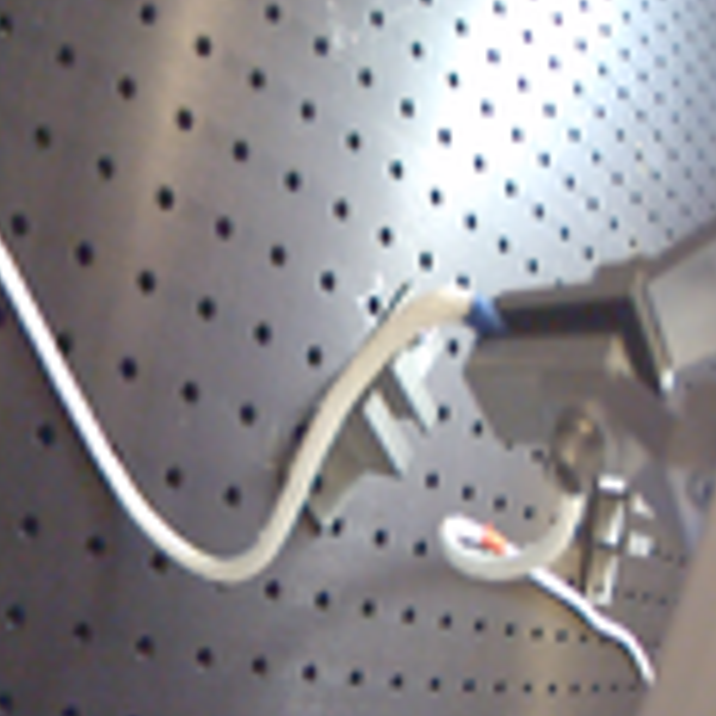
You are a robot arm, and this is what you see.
point (361, 540) depth from viewpoint:
28 cm
point (354, 70) depth estimate:
28 cm
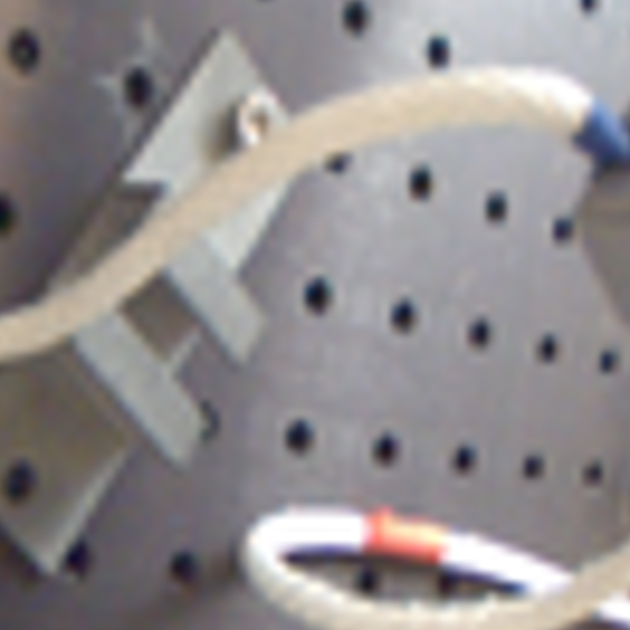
point (23, 252) depth from viewpoint:
19 cm
point (396, 625) depth estimate:
17 cm
